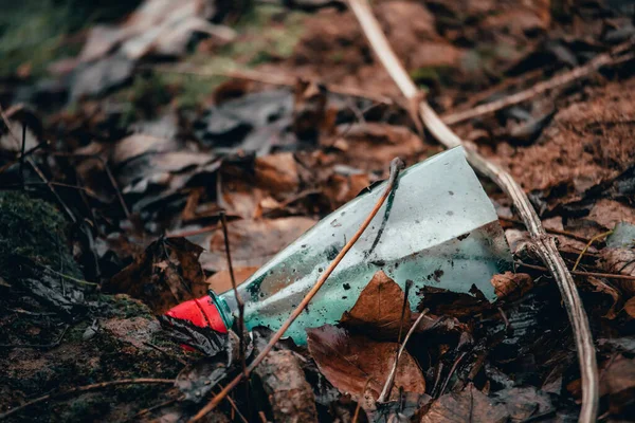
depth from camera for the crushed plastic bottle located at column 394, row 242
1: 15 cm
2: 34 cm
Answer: 2
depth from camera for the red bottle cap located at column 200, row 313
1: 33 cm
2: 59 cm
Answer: 1
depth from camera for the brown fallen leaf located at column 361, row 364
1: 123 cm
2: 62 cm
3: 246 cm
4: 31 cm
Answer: 4
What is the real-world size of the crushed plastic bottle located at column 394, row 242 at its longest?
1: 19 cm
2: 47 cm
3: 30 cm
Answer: 1
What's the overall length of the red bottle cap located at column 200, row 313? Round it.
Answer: 3 cm
